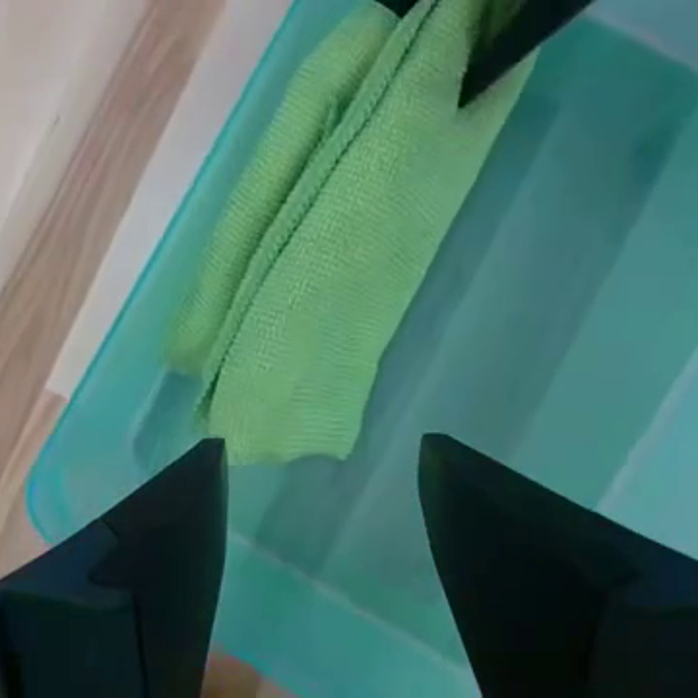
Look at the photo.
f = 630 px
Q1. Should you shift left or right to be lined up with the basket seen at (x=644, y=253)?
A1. right

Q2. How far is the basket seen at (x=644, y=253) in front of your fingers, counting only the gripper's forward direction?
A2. 13.1 centimetres

